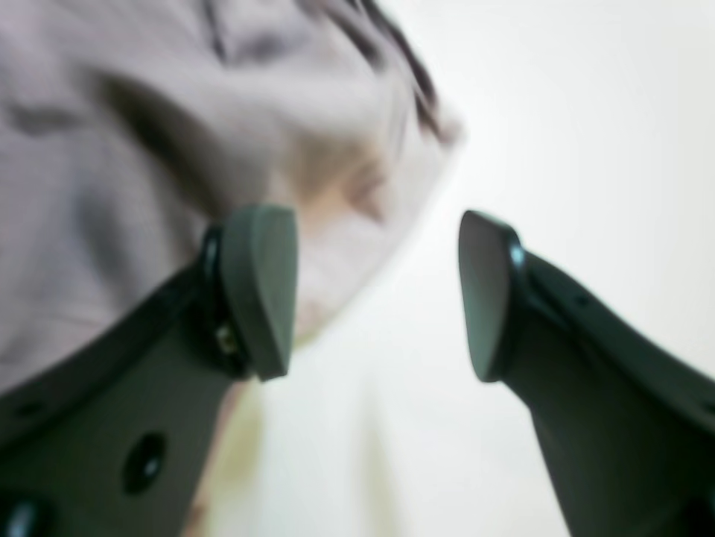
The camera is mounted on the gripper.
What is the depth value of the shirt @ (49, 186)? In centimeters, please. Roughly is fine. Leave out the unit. 18
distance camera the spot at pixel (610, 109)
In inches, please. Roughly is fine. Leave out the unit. 10
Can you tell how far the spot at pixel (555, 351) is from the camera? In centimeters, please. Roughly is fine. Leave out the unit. 7
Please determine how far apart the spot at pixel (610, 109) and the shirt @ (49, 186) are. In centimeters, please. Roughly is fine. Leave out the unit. 30
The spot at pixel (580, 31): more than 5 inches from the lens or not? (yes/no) yes
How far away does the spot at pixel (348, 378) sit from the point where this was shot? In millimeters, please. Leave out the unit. 187
